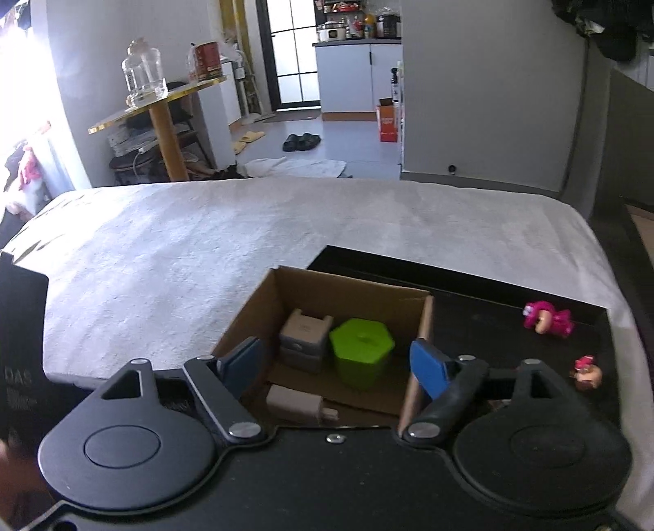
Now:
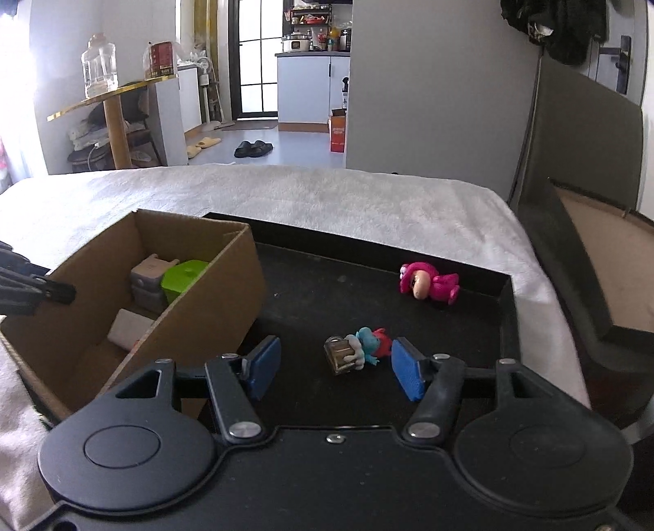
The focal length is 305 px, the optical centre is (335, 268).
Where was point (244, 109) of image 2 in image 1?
[283, 100]
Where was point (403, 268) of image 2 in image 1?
[528, 307]
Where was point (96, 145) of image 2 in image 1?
[141, 150]
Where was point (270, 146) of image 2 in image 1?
[318, 138]
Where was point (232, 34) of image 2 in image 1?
[263, 26]
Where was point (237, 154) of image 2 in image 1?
[286, 148]
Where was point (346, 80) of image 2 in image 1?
[394, 71]
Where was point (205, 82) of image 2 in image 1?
[241, 75]
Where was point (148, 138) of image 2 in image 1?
[194, 138]
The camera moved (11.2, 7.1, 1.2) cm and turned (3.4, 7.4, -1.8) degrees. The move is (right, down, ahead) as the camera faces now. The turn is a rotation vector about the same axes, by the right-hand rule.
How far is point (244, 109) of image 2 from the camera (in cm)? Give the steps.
In image 1: (283, 100)
Lens distortion: too large to triangulate
Depth by eye ~ 286.9 cm
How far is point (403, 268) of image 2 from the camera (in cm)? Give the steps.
In image 1: (528, 307)
Lens distortion: too large to triangulate
Depth by eye ~ 30.9 cm
